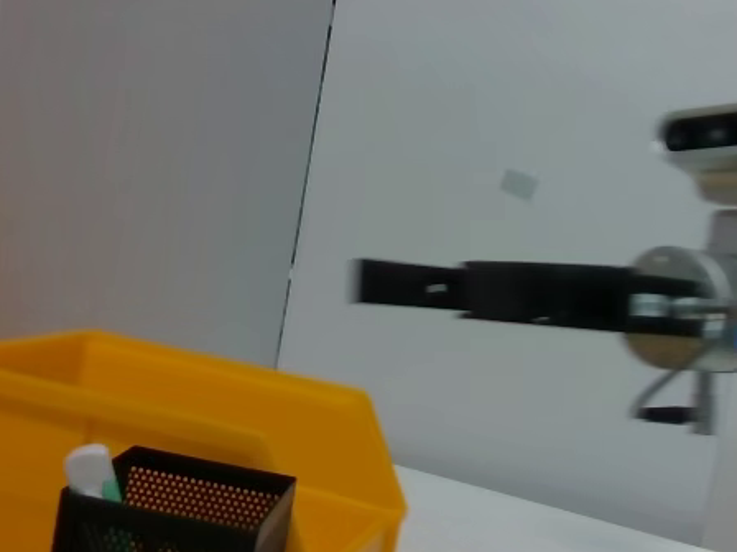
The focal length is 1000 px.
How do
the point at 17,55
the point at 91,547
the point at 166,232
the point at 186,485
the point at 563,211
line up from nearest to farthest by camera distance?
the point at 91,547 < the point at 186,485 < the point at 17,55 < the point at 166,232 < the point at 563,211

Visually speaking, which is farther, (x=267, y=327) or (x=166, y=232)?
(x=267, y=327)

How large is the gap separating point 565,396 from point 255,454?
1.591ft

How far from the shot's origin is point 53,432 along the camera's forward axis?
470 millimetres

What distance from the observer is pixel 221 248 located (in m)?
0.827

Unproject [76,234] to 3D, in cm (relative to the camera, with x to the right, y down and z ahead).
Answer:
(-18.7, -2.7, 65.5)

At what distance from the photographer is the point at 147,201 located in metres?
0.720

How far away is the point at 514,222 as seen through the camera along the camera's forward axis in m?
0.878

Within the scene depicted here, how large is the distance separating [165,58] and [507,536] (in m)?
0.423

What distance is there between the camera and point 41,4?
592 mm

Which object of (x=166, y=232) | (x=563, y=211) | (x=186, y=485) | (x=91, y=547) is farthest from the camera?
(x=563, y=211)

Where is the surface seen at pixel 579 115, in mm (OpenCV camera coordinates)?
(182, -139, 858)

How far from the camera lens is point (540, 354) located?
0.871m

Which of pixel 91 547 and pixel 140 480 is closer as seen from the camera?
pixel 91 547

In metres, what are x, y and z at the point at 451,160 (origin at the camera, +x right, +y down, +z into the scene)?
(0.075, -0.104, 0.896)

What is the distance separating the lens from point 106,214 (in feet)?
2.227

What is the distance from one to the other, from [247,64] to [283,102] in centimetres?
7.3

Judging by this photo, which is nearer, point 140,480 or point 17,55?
point 140,480

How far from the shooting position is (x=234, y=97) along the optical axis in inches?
31.64

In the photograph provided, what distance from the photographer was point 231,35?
2.567 ft

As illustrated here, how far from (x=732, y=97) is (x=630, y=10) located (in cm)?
11.3

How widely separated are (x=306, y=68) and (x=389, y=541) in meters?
0.499

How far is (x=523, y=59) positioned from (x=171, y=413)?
1.780 ft
